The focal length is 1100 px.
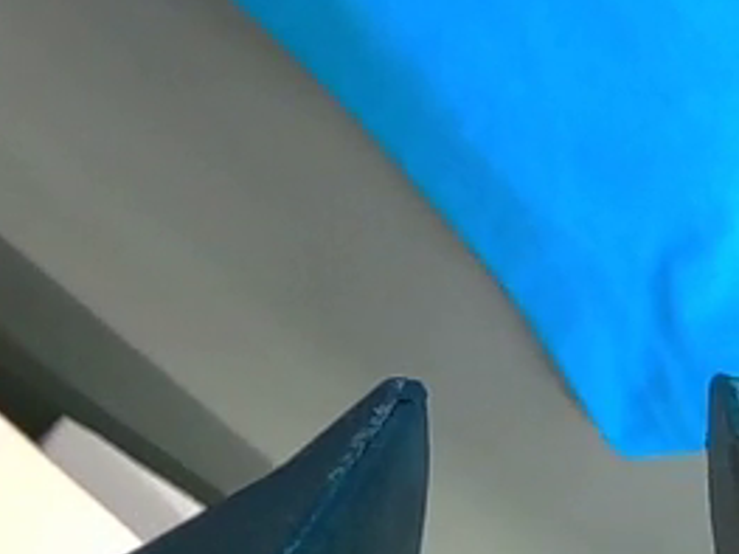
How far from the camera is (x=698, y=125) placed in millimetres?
179

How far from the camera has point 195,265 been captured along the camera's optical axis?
0.217 metres

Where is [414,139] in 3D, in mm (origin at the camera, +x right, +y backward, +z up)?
(8, -191, 24)

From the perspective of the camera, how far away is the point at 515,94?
0.598 ft

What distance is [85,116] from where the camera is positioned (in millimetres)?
204

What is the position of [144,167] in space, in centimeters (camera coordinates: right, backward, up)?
(-4.0, -20.7, 2.0)

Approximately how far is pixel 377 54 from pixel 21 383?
0.362 ft

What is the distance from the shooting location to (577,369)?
0.210 metres

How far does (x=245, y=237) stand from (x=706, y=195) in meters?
0.085

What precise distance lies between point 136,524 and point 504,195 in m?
0.097

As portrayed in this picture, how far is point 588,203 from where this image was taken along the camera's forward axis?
191 mm

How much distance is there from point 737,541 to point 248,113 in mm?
115

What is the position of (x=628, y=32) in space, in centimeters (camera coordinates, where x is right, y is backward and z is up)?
(4.2, -17.3, 4.0)

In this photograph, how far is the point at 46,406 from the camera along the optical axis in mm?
244

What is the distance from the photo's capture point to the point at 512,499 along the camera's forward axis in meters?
0.236

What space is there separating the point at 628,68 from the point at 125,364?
119mm

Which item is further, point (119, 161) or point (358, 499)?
point (119, 161)

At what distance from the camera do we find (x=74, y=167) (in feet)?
0.689

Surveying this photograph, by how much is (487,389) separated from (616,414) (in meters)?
0.026
